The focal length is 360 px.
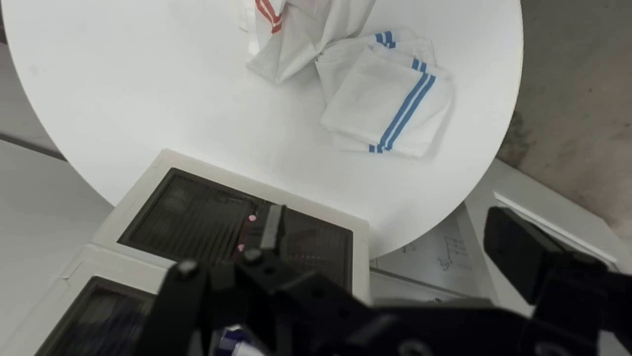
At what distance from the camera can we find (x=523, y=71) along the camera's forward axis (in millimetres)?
1312

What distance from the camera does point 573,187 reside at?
1.495 m

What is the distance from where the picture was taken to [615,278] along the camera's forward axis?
11.6 centimetres

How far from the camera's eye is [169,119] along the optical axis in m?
0.714

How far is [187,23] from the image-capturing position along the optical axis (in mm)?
604

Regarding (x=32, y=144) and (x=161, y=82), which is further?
(x=32, y=144)

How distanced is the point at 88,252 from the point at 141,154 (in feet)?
0.860

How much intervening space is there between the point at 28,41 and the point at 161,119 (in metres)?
0.254

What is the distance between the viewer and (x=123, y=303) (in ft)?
1.784

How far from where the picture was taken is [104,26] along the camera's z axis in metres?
0.622

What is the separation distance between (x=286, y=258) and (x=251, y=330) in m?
0.552

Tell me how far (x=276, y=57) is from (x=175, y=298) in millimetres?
537

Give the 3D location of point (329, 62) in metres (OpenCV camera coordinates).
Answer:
(0.021, -0.185, 0.572)

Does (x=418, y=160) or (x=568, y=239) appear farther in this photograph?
(x=568, y=239)

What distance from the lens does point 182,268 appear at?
10.3cm

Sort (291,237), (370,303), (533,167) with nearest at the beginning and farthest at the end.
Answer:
(370,303), (291,237), (533,167)

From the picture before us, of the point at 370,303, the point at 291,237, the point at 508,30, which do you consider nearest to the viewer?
the point at 508,30

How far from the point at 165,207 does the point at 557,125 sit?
1.417 metres

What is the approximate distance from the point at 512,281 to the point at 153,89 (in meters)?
0.692

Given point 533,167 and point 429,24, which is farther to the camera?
point 533,167

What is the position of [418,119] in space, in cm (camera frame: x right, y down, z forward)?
(17.4, -10.1, 61.5)

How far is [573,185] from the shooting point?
1490 mm

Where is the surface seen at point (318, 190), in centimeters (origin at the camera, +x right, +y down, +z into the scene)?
(0.6, 2.3, 77.2)
